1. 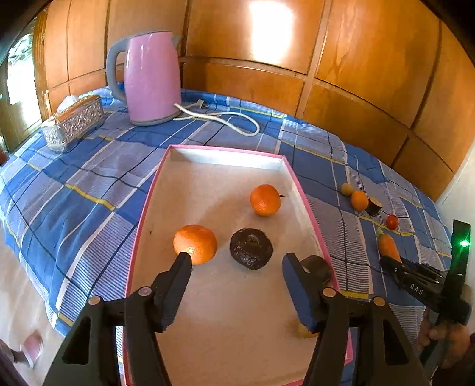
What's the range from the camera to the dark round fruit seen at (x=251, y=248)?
16.6 cm
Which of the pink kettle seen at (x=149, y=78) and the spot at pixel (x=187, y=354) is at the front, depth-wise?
the spot at pixel (x=187, y=354)
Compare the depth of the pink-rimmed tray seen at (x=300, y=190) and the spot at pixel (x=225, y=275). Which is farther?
the pink-rimmed tray seen at (x=300, y=190)
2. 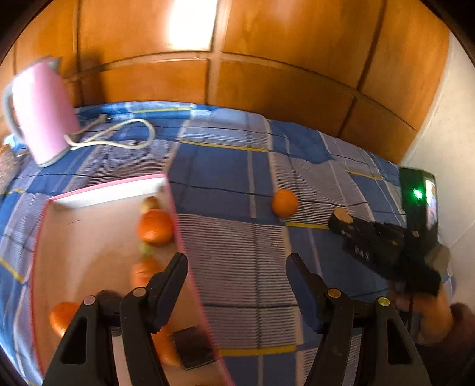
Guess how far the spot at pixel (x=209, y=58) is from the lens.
33.5 cm
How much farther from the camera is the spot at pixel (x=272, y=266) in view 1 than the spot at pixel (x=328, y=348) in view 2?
13.9 cm
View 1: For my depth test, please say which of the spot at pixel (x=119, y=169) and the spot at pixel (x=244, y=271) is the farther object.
the spot at pixel (x=119, y=169)
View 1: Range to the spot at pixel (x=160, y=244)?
17.5 cm
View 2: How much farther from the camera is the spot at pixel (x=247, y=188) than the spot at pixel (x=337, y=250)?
5.4 cm
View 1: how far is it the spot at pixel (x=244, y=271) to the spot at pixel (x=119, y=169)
24.9 cm
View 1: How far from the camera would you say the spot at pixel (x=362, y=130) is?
44.7 cm
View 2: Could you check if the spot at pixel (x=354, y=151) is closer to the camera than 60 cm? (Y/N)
Y
